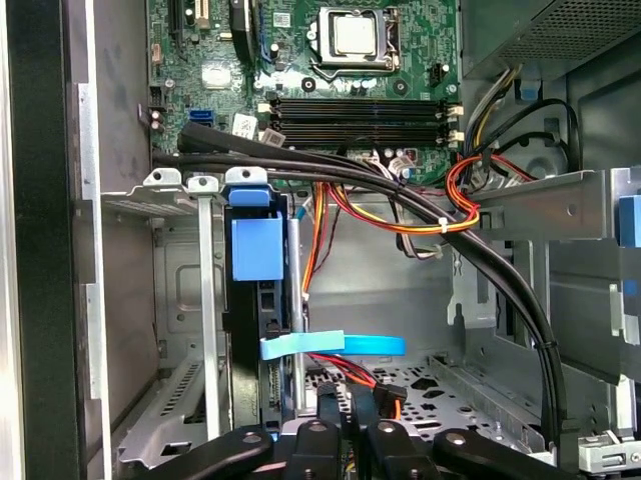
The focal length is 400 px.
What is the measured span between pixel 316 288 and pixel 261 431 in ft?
0.74

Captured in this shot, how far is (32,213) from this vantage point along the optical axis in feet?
0.47

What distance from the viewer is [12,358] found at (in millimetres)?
139

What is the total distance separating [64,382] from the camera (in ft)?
0.47

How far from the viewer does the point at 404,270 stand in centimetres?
34.3

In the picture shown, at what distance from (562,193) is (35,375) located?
26.1 cm

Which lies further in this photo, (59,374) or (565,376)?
(565,376)

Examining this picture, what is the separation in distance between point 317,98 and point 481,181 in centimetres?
14.9

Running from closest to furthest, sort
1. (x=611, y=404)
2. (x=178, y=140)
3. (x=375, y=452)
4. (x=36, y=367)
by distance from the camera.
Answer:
(x=375, y=452) < (x=36, y=367) < (x=611, y=404) < (x=178, y=140)

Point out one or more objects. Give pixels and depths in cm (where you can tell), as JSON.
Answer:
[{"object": "flat light-blue cable", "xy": [331, 346]}, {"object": "disk", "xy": [257, 249], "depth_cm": 16.8}]

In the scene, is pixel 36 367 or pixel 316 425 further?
pixel 36 367

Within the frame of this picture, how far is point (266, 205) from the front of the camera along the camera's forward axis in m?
0.17

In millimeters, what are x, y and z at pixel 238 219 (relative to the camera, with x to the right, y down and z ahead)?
(-36, -11, 171)

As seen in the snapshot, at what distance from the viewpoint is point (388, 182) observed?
0.26m

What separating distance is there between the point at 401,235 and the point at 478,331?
113 mm

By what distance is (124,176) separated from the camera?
0.24m

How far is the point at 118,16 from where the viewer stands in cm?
24.6

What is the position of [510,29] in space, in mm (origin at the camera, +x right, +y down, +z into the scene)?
(132, -151, 273)
